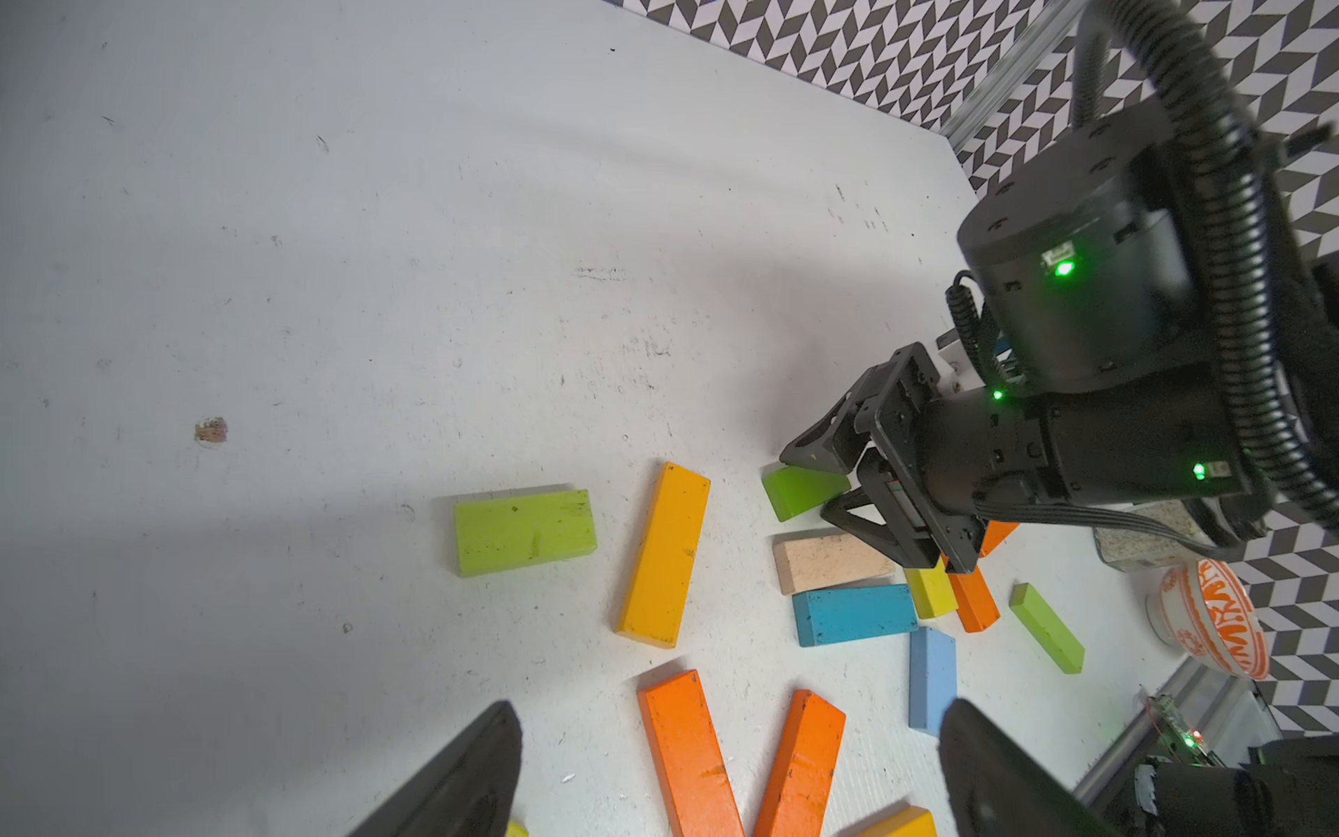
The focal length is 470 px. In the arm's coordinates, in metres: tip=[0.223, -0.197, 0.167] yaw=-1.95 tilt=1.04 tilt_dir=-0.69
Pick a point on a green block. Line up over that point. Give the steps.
Green block: at (801, 491)
Where the gripper would land: (552, 709)
Gap right in the image ≈ 0.139 m
Gap up in the image ≈ 0.119 m
Image right, in the arm's axes = (cos(yaw), sin(yaw)) = (cos(-1.95), sin(-1.95)) = (-0.370, -0.929)
Image up, in the arm's axes = (-sin(yaw), cos(yaw)) = (0.929, -0.370)
Move = gap right * image right + gap up * image up = 0.139 * (-0.370, -0.929) + 0.119 * (0.929, -0.370) = (0.059, -0.173) m
Goal = tip + move = (0.223, -0.197) + (0.059, -0.173) = (0.282, -0.370) m
Length of the move = sqrt(0.059^2 + (-0.173)^2) = 0.183 m
Lined up before moving (within 0.02 m)? 0.183 >= 0.02, so no
